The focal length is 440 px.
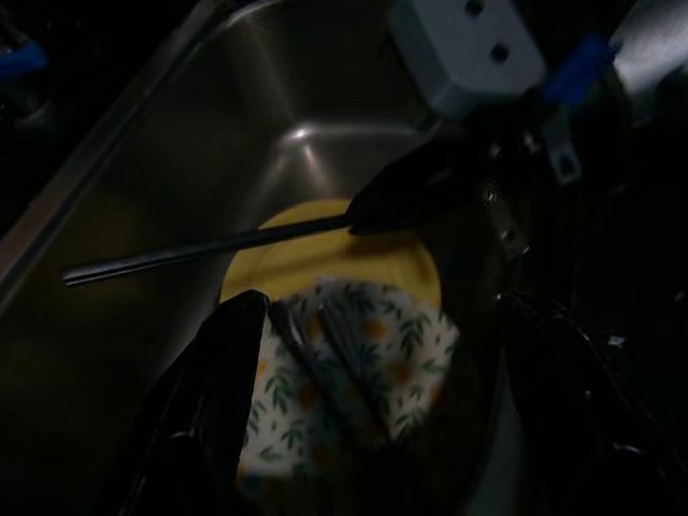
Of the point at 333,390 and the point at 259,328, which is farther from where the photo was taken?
the point at 333,390

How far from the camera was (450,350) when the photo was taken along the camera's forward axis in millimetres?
295

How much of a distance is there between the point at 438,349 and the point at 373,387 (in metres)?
0.051

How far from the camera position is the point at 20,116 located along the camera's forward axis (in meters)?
0.396

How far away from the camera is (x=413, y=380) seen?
0.298 meters

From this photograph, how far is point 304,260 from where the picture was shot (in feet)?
1.406

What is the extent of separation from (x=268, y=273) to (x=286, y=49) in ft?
0.892

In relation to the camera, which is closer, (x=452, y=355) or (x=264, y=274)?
(x=452, y=355)

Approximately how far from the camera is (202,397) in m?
0.072

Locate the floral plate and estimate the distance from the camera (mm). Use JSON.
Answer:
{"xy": [398, 355], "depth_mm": 302}

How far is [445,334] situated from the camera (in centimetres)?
29.5

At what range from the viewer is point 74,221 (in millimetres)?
371

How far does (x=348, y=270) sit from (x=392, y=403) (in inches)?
5.80

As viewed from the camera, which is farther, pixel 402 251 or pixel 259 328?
pixel 402 251

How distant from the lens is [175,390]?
2.86 inches

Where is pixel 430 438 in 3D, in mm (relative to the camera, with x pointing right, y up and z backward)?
(53, -117, -280)

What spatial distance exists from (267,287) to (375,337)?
15.3 cm

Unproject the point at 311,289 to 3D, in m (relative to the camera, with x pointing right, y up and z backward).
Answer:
(-0.025, -0.024, -0.306)
